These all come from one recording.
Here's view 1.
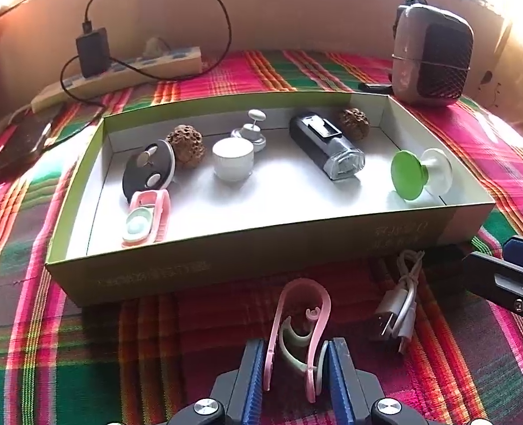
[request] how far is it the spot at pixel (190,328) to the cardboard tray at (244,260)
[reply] around 4.0 centimeters
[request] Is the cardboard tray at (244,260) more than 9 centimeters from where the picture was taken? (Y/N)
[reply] Y
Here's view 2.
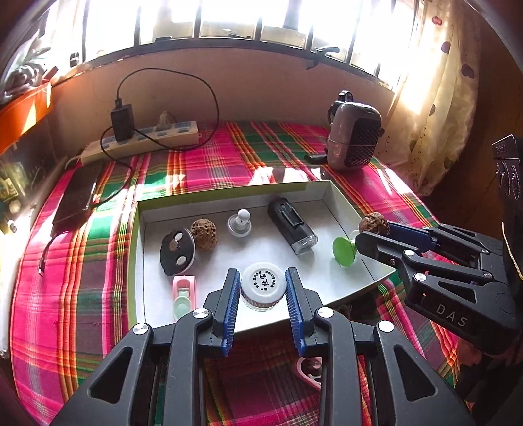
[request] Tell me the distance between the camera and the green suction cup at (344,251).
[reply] around 19.7 centimeters
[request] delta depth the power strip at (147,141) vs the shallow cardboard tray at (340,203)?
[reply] around 6.6 centimeters
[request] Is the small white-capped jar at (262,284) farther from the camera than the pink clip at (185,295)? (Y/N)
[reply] N
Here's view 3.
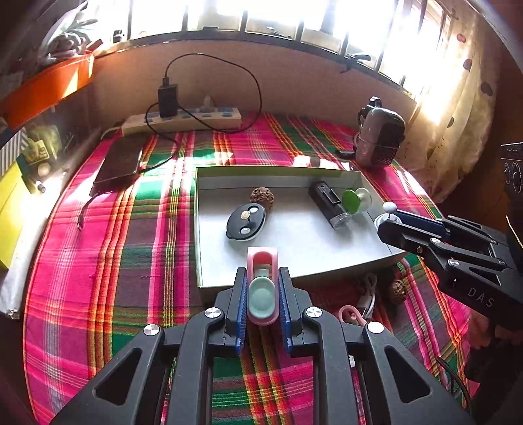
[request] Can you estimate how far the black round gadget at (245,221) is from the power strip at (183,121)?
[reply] around 27.9 centimeters
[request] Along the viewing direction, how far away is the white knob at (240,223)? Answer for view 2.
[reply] around 20.4 centimeters
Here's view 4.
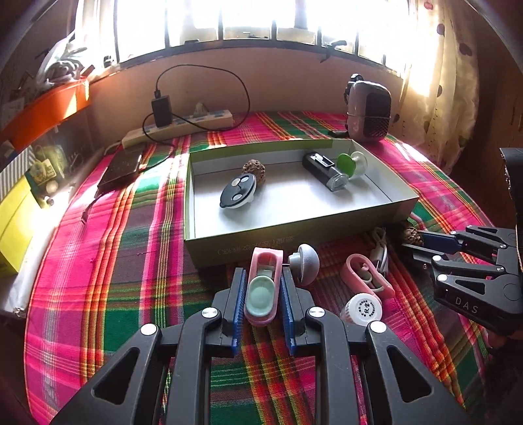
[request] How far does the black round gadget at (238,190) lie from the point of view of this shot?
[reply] around 19.8 centimeters
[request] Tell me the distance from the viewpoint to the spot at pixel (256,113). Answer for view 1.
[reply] around 20.8 centimeters
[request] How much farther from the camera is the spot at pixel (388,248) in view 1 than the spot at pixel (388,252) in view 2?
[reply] 3.5 centimeters
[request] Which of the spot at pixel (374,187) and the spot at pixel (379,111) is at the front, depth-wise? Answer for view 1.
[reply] the spot at pixel (374,187)
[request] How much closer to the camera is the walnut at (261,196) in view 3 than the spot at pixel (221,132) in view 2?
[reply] 18.9 centimeters
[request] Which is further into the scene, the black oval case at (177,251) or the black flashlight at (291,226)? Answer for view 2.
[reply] the black flashlight
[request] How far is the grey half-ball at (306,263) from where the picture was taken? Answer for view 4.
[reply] around 11.3 centimeters
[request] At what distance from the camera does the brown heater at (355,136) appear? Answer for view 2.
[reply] around 29.1 centimeters
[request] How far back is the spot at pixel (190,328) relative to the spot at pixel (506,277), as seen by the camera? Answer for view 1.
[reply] around 3.5 centimeters
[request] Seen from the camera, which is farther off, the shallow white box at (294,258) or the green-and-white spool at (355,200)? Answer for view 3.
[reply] the green-and-white spool
